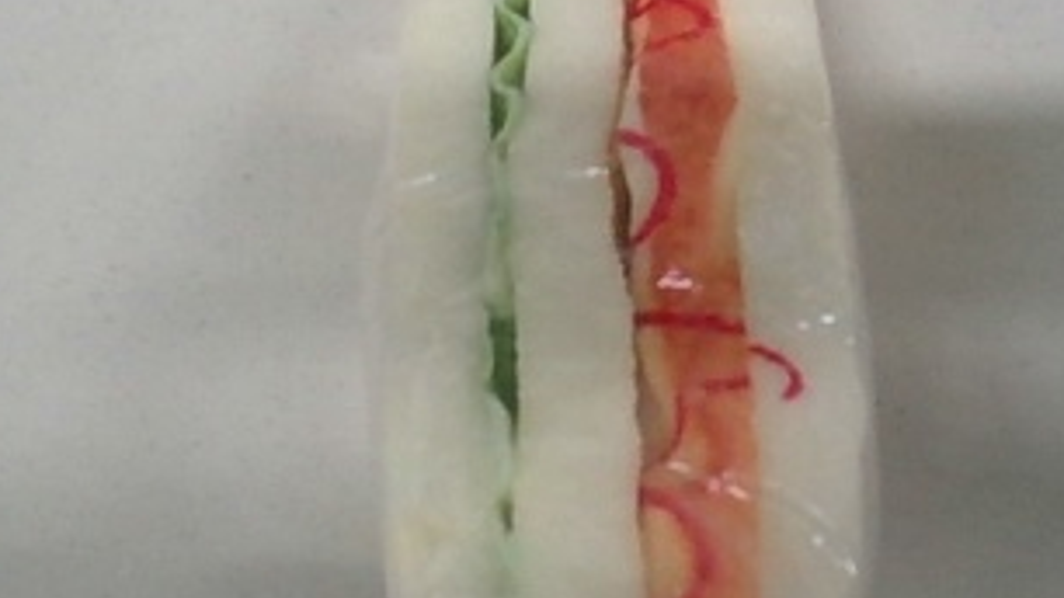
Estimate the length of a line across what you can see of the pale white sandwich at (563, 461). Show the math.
Physical size ~ 4.8 cm
Edge pixels: (385, 466), (875, 453)
Apparent size = sqrt((875 - 385)**2 + (466 - 453)**2) = 490 px
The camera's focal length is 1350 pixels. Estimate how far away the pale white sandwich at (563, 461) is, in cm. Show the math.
Distance = focal length * physical size / apparent size = 1350 * 4.8 / 490 = 13.2 cm
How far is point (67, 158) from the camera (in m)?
0.203
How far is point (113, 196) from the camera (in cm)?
20.4
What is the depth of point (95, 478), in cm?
21.8
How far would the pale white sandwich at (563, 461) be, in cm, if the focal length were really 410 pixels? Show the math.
Distance = focal length * physical size / apparent size = 410 * 4.8 / 490 = 4.0 cm
